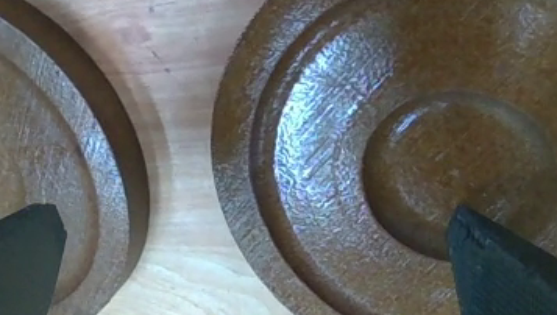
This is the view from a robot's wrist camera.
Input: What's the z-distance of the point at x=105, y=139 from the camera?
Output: 16.3 centimeters.
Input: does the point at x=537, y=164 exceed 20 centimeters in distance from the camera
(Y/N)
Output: N.
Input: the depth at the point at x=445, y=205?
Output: 14.5 centimeters.
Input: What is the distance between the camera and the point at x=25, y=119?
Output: 16.9 centimeters.
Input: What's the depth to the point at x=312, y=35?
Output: 13.7 centimeters.
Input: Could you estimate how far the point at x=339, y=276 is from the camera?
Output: 15.9 centimeters.
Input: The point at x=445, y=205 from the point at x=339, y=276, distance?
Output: 3.1 centimeters.
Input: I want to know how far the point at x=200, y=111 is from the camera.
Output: 16.3 centimeters.
